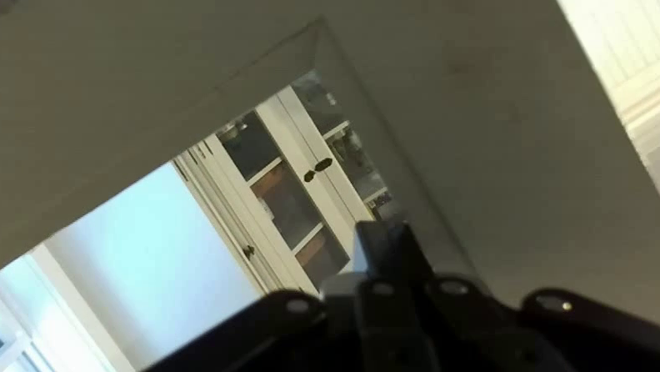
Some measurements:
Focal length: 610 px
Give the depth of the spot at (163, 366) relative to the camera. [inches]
3.8 inches

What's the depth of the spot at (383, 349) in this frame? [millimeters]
100 millimeters

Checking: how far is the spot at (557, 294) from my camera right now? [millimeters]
125 millimeters

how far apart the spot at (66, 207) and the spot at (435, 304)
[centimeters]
10.9 centimeters

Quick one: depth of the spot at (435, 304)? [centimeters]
12.3 centimeters

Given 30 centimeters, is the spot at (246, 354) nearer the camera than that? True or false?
true

